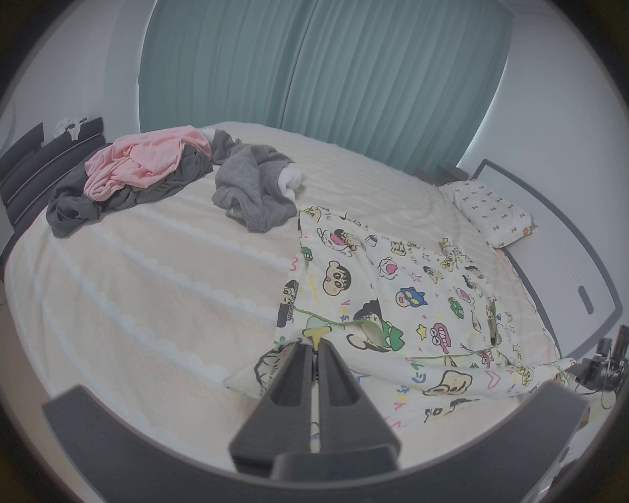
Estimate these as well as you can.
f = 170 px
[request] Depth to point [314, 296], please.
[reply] 193mm from the camera.
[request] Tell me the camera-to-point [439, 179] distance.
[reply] Roughly 1381mm from the viewpoint.
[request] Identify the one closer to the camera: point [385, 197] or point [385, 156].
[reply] The nearer one is point [385, 197].
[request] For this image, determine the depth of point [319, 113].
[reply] Roughly 1131mm from the viewpoint.
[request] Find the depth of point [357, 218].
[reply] The depth is 368mm.
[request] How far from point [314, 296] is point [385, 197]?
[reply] I'd say 491mm.
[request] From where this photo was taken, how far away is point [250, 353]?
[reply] It's roughly 144mm from the lens.
